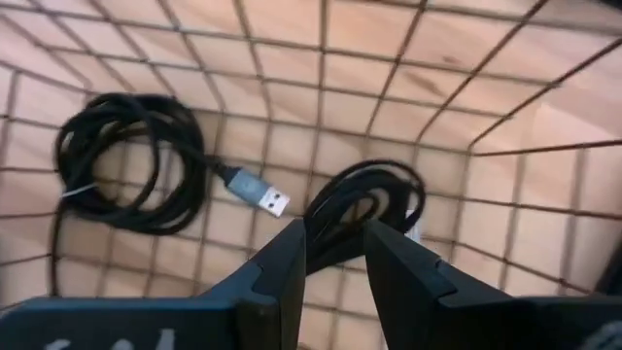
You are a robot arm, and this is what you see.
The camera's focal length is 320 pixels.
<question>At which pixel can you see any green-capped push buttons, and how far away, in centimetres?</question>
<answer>no green-capped push buttons in view</answer>
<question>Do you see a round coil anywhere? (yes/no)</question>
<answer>yes</answer>
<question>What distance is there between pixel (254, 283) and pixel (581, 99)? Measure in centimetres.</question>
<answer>22.6</answer>
